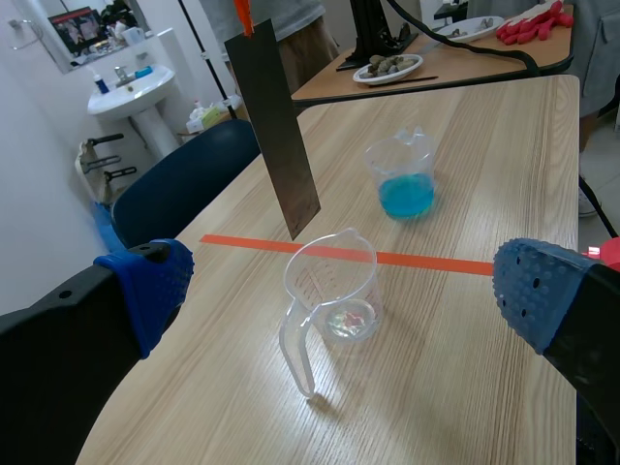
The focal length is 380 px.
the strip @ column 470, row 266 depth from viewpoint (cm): 42.6
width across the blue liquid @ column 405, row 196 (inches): 2.8
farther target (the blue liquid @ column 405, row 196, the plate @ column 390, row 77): plate
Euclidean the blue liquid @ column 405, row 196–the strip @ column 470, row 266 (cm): 13.0
